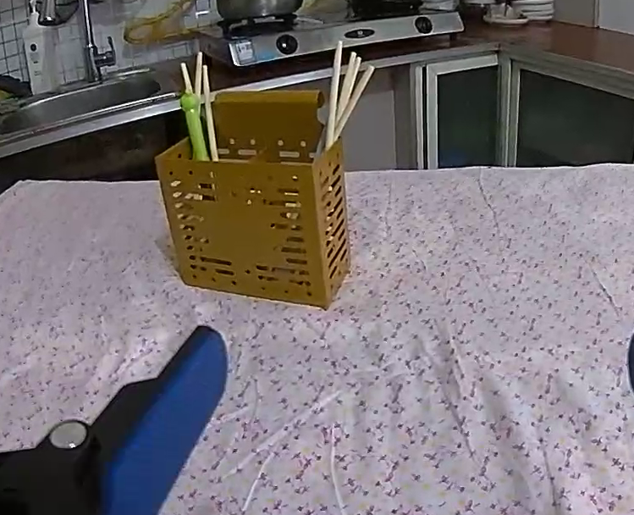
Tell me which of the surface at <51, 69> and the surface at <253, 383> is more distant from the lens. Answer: surface at <51, 69>
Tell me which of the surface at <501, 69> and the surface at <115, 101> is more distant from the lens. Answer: surface at <501, 69>
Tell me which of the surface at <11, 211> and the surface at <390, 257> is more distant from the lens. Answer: surface at <11, 211>
